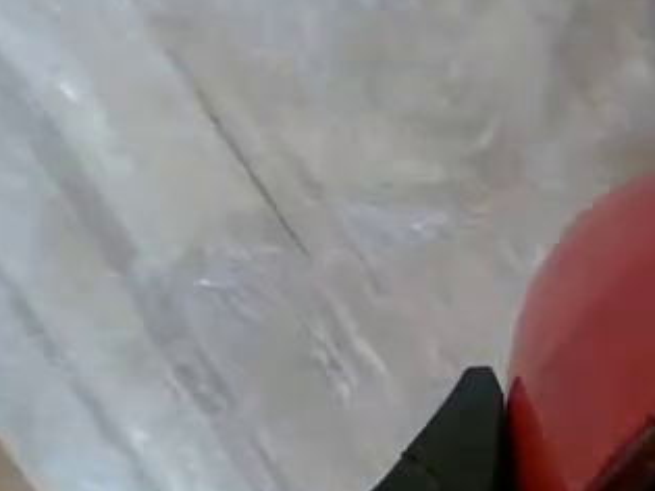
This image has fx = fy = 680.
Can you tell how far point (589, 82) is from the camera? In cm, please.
16.4 centimetres.

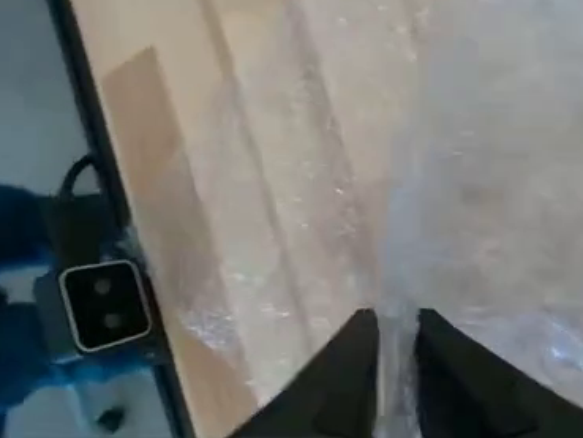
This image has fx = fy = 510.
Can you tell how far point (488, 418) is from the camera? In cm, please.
6.0 centimetres.

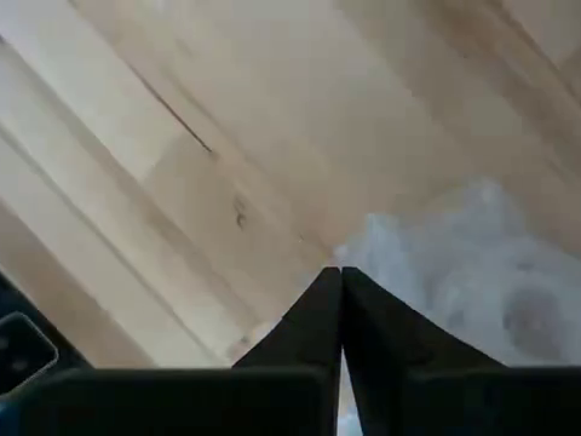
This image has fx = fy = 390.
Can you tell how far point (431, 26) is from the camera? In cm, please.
15.0 centimetres.

